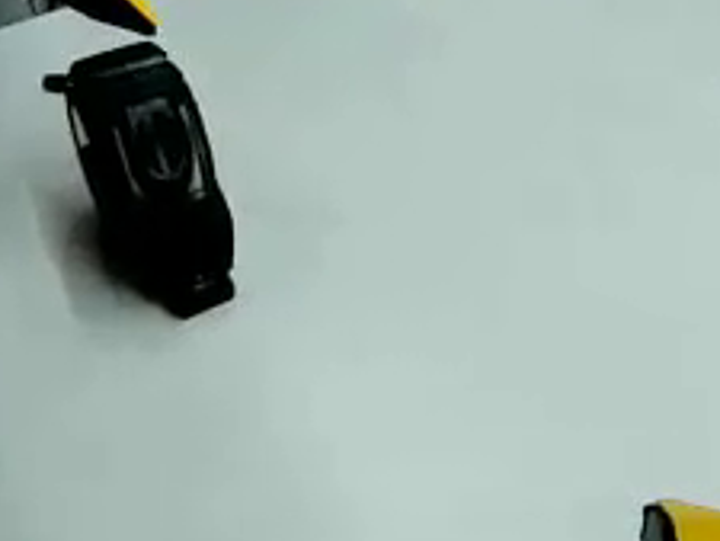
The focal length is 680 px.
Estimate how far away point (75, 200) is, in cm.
33.0
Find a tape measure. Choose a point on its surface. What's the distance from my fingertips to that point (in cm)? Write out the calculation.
Where the fingertips would meet: at (299, 483), depth ≈ 12.5 cm
Tape measure: at (148, 177), depth ≈ 24.5 cm
Ahead = object depth - fingertip depth = 24.5 - 12.5 = 12.0 cm
Right of the fingertips ≈ -5.2 cm
Down from the fingertips ≈ -6.1 cm
Total distance = √(ahead² + right² + down²) = √(12.0² + (-5.2)² + (-6.1)²) = 14.4 cm
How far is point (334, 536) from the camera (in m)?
0.17
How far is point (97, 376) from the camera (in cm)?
23.2
